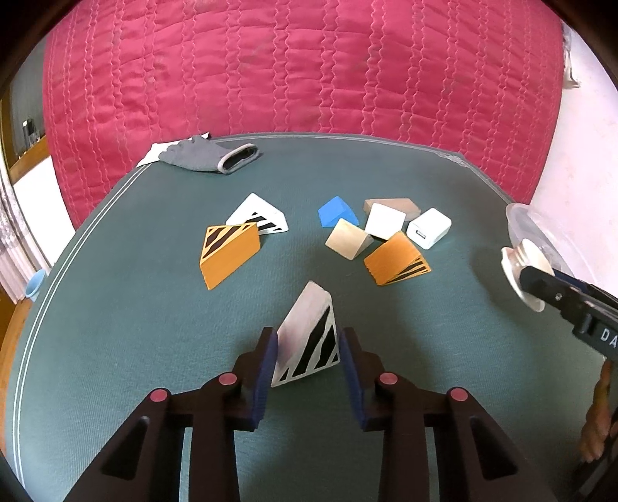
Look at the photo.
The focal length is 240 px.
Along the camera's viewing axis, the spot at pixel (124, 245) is 200 mm out.
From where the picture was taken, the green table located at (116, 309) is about 148 mm away.
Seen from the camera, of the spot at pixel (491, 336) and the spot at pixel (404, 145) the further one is the spot at pixel (404, 145).
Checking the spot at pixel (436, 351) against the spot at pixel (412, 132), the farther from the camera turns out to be the spot at pixel (412, 132).
